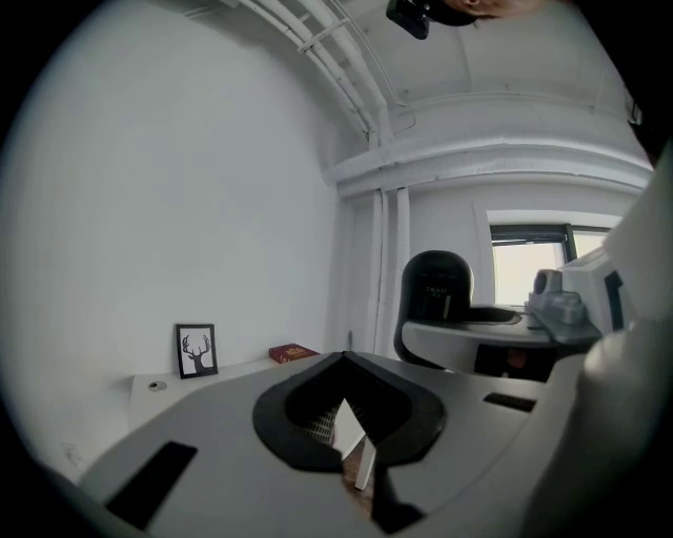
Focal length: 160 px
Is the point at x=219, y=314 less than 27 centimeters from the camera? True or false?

False

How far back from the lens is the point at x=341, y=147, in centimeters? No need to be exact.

Depth: 135 centimeters.

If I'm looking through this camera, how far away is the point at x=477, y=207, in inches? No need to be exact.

About 36 inches from the camera.

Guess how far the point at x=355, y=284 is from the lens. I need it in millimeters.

Roughly 1395 millimeters.

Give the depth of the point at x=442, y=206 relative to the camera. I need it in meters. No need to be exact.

Roughly 1.07 meters.

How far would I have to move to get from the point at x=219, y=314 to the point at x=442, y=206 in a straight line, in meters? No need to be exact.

They're about 1.57 meters apart.

